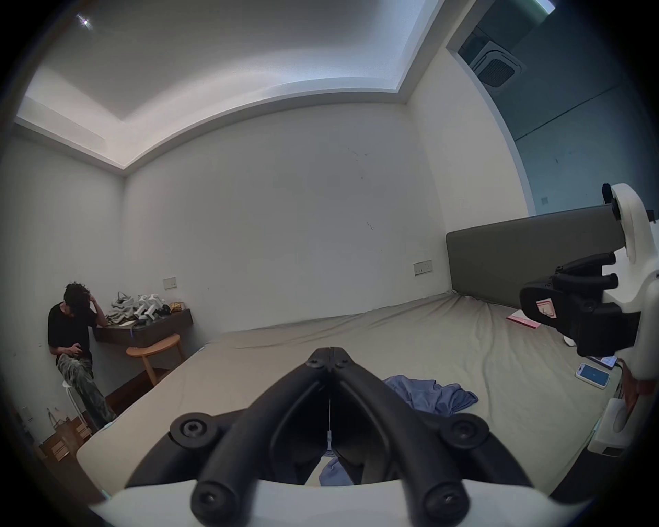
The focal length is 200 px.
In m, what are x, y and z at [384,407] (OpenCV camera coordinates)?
(0.020, 0.053, 0.058)

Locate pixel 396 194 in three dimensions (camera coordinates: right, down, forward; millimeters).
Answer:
(544, -573, 1465)

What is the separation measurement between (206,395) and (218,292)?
38.10 inches

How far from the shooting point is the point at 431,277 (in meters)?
1.491

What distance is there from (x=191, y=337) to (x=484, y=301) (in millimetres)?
2402

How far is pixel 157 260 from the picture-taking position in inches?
54.14

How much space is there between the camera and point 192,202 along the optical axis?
4.532 ft

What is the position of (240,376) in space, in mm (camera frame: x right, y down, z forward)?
(-420, 526, 757)

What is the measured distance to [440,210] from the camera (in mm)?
1482

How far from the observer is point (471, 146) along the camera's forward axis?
933 millimetres

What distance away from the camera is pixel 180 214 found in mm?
1377

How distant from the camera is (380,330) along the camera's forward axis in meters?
1.073

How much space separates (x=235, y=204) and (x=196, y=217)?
15.55 inches

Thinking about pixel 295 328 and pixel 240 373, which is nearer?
pixel 240 373

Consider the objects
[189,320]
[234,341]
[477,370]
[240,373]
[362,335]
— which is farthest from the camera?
[189,320]

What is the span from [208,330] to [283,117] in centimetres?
200.7

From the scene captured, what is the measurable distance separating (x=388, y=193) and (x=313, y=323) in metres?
1.164

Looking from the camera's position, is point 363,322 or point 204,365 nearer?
point 204,365

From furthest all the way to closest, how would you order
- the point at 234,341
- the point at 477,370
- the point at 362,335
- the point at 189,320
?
the point at 189,320, the point at 234,341, the point at 362,335, the point at 477,370

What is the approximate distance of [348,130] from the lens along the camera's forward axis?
1436 mm

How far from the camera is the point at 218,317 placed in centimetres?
142.0

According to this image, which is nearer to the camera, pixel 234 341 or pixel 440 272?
pixel 234 341

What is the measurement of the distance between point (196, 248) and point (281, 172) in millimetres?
956
